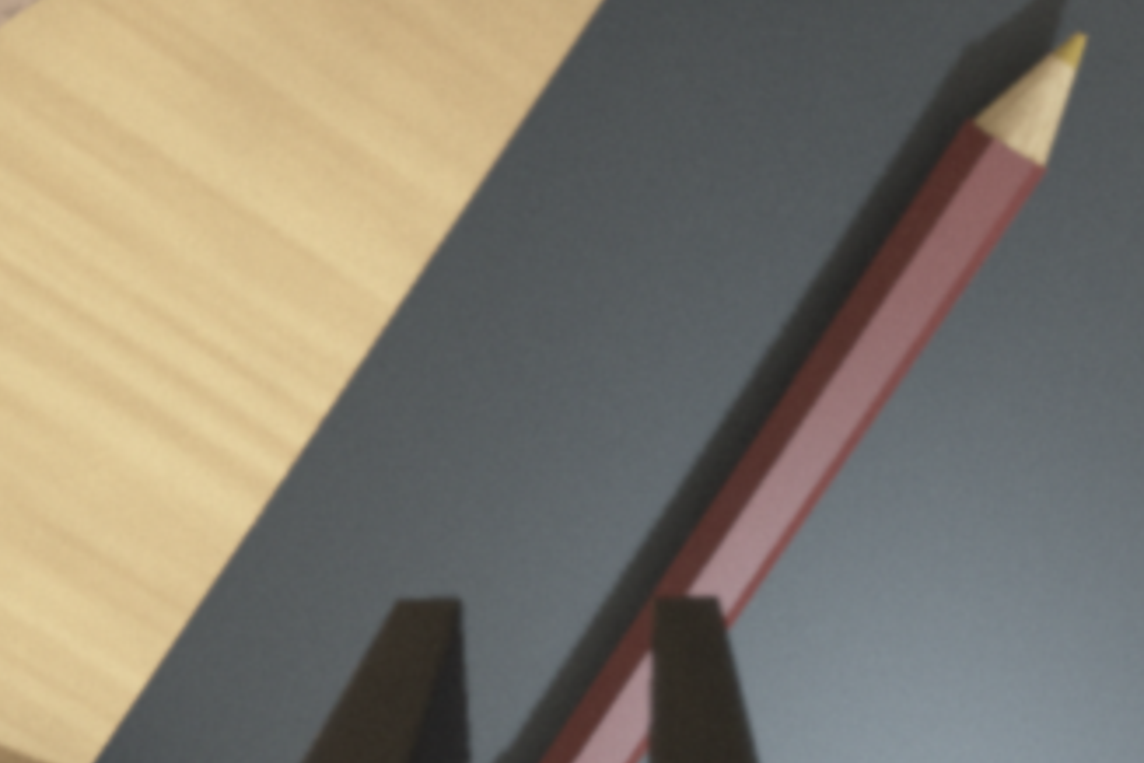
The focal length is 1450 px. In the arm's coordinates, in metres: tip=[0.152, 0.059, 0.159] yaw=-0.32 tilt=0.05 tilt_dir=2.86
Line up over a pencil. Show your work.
Pencil: pixel (781, 474)
Where the gripper would land: (629, 393)
Error right in the picture ≈ 0.019 m
Error up in the picture ≈ -0.006 m
Picture right, in the arm's axes = (cos(yaw), sin(yaw)) = (cos(-0.32), sin(-0.32)) = (0.949, -0.315)
Picture up, in the arm's axes = (-sin(yaw), cos(yaw)) = (0.315, 0.949)
Move = error right × picture right + error up × picture up = 0.019 × (0.949, -0.315) + (-0.006) × (0.315, 0.949) = (0.016, -0.012) m
Target = tip + move = (0.152, 0.059) + (0.016, -0.012) = (0.168, 0.047) m
Length of the move = √(0.016² + (-0.012)²) = 0.02000 m
Lined up already (within 0.02 m)? 0.02000 ≥ 0.02, so no
